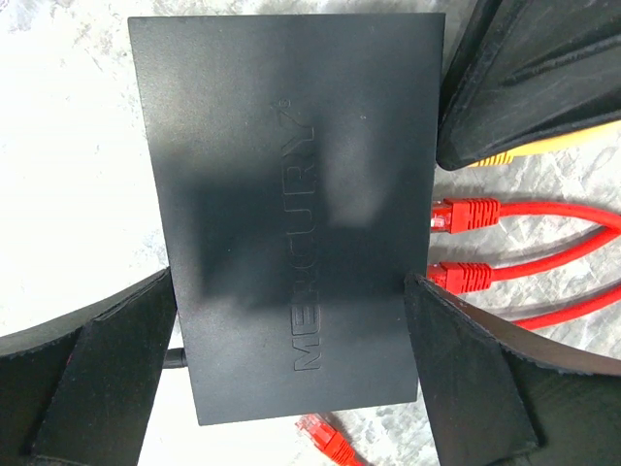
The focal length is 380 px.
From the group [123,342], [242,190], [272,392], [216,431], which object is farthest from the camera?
[216,431]

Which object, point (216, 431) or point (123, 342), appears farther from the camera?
point (216, 431)

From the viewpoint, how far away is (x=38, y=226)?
16.5 centimetres

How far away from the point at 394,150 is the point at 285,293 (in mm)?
66

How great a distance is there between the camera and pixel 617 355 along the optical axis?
0.202 meters

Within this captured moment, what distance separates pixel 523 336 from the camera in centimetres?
8.5

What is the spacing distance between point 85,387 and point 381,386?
0.118m

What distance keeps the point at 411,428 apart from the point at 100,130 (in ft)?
0.712

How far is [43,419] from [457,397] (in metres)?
0.092

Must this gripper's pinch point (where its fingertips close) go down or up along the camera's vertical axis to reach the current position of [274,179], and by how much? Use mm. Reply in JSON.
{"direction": "up", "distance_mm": 37}

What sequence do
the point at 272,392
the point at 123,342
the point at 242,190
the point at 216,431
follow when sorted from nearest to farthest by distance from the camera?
the point at 123,342
the point at 242,190
the point at 272,392
the point at 216,431

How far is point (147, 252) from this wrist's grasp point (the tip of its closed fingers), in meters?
0.072

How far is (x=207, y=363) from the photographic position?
150 mm

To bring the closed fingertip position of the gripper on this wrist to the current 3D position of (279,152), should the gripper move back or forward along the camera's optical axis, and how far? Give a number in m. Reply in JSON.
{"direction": "back", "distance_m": 0.020}

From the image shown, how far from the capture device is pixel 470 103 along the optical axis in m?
0.124

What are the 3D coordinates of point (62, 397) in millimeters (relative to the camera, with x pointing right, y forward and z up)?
(-51, 77, -33)

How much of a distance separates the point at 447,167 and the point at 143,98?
10.9 centimetres

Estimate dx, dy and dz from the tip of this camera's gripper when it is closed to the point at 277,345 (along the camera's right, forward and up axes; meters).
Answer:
(-0.007, 0.002, -0.026)

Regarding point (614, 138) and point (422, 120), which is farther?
point (614, 138)

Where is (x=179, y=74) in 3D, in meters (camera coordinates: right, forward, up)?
(-0.041, 0.118, 0.051)

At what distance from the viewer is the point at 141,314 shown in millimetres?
113

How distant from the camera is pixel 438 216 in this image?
0.501ft

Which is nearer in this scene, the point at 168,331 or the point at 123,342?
the point at 123,342

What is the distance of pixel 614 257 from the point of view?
18.1cm

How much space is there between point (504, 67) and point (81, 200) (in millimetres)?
169

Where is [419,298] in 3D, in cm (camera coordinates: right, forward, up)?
(3.8, 12.9, -2.1)

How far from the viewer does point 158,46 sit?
0.380ft
